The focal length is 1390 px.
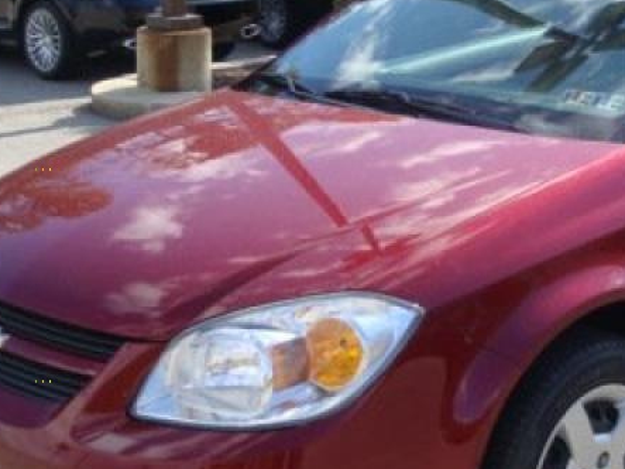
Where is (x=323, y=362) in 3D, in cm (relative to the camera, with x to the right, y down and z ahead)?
(2, 26, 280)

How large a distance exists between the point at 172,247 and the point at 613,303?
3.30ft

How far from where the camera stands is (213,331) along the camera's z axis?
2848 millimetres

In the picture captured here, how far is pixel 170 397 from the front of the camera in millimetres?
2827

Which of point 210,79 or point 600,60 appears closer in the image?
point 600,60

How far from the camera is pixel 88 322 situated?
117 inches

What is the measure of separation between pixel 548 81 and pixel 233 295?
4.19ft

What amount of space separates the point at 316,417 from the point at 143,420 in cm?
35

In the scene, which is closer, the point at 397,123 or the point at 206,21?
the point at 397,123

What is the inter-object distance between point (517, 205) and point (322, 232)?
0.44 meters

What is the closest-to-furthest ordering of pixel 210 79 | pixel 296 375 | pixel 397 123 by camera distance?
pixel 296 375, pixel 397 123, pixel 210 79

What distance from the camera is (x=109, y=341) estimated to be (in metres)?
2.93

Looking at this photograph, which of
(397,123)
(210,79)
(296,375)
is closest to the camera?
(296,375)

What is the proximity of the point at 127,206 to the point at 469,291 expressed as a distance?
3.00 ft

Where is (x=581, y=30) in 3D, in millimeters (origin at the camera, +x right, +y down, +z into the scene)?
(759, -577, 3856)

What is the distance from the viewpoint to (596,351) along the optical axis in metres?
3.10

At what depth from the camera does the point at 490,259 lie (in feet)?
9.70

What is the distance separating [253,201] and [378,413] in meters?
0.70

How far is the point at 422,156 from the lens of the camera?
11.2ft

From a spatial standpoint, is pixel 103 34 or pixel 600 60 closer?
pixel 600 60

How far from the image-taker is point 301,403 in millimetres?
2778

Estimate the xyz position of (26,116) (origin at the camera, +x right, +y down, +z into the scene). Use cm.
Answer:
(-200, -83, 1006)

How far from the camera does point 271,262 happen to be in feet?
9.73
